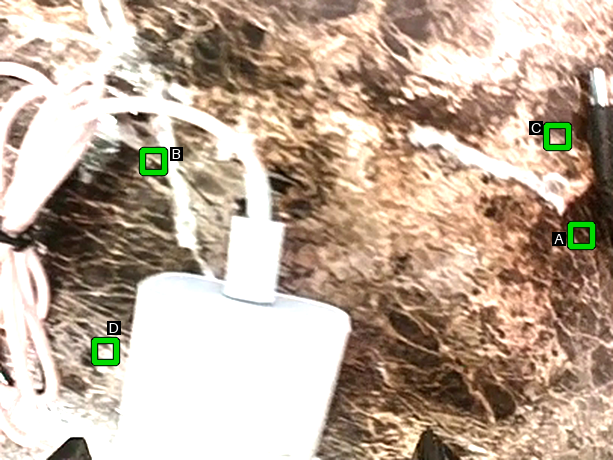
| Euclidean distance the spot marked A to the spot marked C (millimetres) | 24 |
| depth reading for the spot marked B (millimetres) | 119 |
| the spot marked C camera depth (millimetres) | 114 |
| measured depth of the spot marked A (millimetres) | 115 |
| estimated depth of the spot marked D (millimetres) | 123 |
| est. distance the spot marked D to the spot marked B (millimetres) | 50 |
